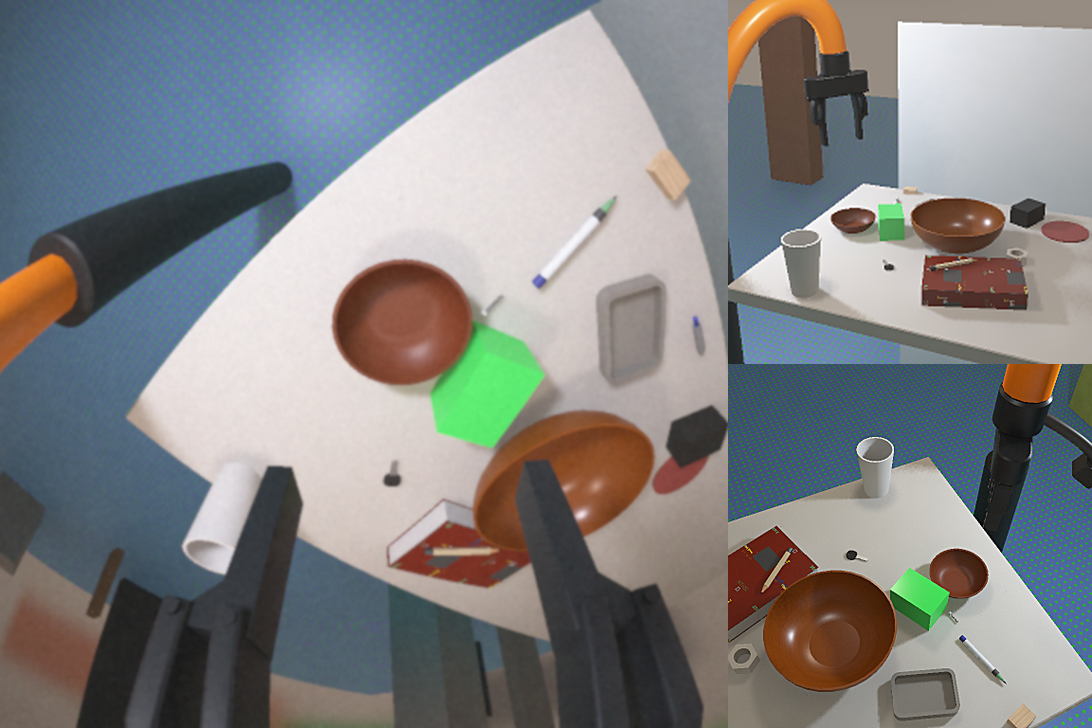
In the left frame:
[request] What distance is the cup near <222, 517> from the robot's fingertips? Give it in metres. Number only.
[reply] 0.273
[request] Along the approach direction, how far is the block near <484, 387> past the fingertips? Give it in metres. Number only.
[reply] 0.146
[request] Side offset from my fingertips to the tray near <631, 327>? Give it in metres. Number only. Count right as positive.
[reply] 0.205
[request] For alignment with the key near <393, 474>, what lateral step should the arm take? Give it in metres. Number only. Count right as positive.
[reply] -0.012
